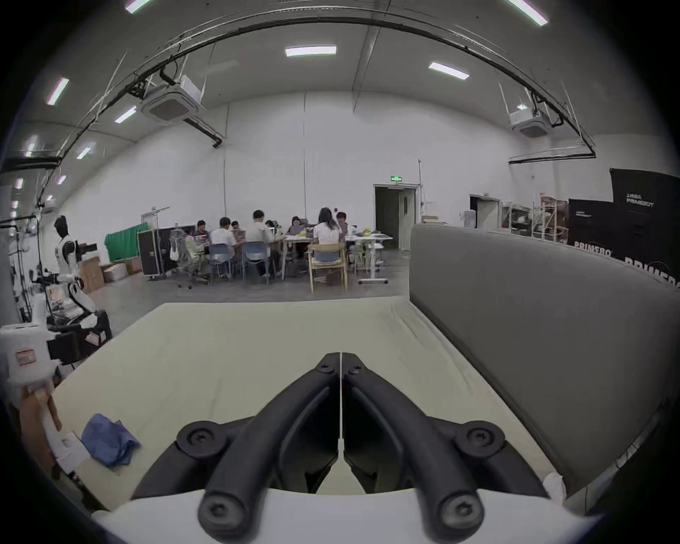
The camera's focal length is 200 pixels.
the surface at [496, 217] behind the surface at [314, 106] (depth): 166 centimeters
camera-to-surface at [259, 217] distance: 318 centimeters
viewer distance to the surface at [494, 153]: 564 centimeters
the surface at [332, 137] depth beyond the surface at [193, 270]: 189 centimeters
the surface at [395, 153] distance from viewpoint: 550 centimeters
